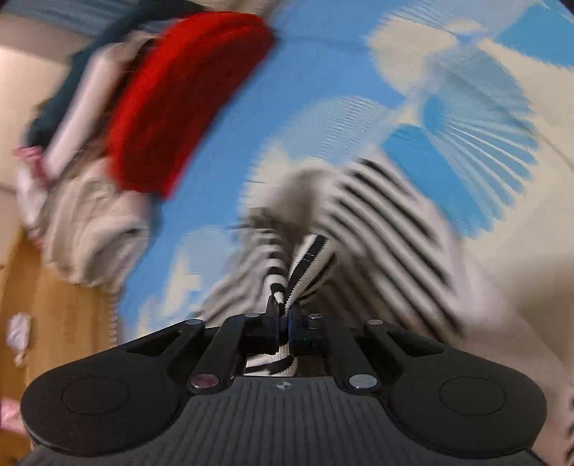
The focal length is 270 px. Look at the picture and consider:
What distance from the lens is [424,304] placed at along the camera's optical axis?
0.606 feet

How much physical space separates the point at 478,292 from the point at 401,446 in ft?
0.58

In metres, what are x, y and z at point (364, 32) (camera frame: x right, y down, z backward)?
(0.130, -0.339, -0.328)

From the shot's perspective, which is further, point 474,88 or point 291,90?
point 291,90

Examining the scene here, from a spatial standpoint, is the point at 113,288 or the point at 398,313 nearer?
the point at 398,313

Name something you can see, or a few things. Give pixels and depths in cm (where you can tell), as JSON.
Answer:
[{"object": "wooden floor", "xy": [53, 305]}, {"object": "red garment", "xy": [179, 100], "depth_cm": 54.8}]

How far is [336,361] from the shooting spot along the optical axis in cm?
6.6

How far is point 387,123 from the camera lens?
0.27 meters

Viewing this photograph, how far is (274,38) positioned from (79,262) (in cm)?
100.0

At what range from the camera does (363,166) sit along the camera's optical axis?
0.26 meters

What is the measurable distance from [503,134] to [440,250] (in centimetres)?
12.5

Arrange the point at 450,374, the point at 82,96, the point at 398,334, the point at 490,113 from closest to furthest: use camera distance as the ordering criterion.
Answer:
1. the point at 450,374
2. the point at 398,334
3. the point at 490,113
4. the point at 82,96

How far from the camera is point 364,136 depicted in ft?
0.95

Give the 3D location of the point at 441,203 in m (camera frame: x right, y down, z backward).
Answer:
(0.136, -0.032, -0.204)

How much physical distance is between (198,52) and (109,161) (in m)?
0.45

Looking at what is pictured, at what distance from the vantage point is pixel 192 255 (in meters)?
0.53

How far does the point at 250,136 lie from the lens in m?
0.50

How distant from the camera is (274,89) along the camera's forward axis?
48.4 cm
